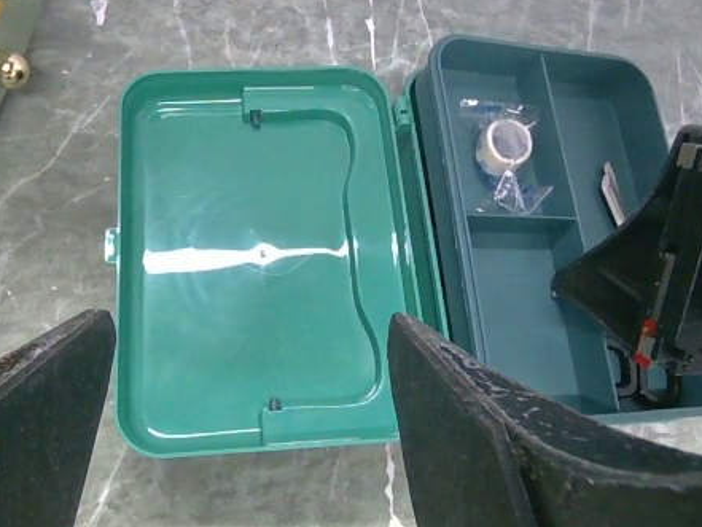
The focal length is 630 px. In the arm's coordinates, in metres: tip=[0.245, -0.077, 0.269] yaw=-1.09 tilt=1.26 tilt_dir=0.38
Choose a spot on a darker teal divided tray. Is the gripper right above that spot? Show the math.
Darker teal divided tray: at (500, 260)
Where the gripper would land: (166, 418)
Gap right in the image ≈ 0.176 m
Gap up in the image ≈ 0.090 m
Image right, in the arm's axes = (cos(yaw), sin(yaw)) = (cos(-1.09), sin(-1.09)) = (0.462, -0.887)
Image up, in the arm's axes = (-sin(yaw), cos(yaw)) = (0.887, 0.462)
Move = gap right × image right + gap up × image up = 0.176 × (0.462, -0.887) + 0.090 × (0.887, 0.462) = (0.161, -0.115) m
New position = tip + move = (0.245, -0.077) + (0.161, -0.115) = (0.406, -0.192) m
Length of the move = √(0.161² + (-0.115)²) = 0.198 m
Lined up (within 0.02 m)? 0.198 ≥ 0.02, so no
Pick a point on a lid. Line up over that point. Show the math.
Lid: at (269, 247)
Where the gripper would land: (166, 418)
Gap right in the image ≈ 0.049 m
Gap up in the image ≈ 0.095 m
Image right, in the arm's axes = (cos(yaw), sin(yaw)) = (cos(-1.09), sin(-1.09)) = (0.462, -0.887)
Image up, in the arm's axes = (-sin(yaw), cos(yaw)) = (0.887, 0.462)
Move = gap right × image right + gap up × image up = 0.049 × (0.462, -0.887) + 0.095 × (0.887, 0.462) = (0.107, 0.000) m
New position = tip + move = (0.245, -0.077) + (0.107, 0.000) = (0.352, -0.077) m
Length of the move = √(0.107² + 0.000²) = 0.107 m
Already lined up (within 0.02 m)? 0.107 ≥ 0.02, so no
